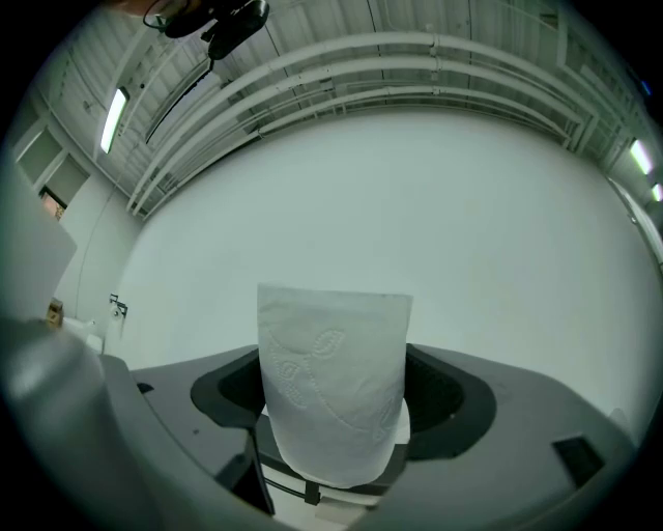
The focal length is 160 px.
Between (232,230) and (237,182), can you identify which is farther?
(237,182)

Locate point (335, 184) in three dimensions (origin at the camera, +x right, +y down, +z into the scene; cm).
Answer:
(0.5, -28.8, 51.2)

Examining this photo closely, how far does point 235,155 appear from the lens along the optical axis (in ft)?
3.796

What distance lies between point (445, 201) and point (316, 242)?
1.249 ft

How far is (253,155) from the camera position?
0.984 m

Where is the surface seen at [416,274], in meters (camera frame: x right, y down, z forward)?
(0.174, 0.017, 0.304)

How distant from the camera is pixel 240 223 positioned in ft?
1.871

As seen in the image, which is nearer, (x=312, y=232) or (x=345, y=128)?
(x=312, y=232)

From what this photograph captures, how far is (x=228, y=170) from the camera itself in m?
1.016

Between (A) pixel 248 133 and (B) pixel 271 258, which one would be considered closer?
(B) pixel 271 258

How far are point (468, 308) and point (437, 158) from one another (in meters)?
0.550

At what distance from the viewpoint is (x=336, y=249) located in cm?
38.4

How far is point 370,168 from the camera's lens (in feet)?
1.667

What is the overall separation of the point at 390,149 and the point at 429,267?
0.544m

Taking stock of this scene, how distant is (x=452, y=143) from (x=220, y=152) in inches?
68.39

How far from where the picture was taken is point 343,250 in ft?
1.237

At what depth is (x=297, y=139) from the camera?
0.866 m

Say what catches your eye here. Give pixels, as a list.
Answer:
- roll [332, 385]
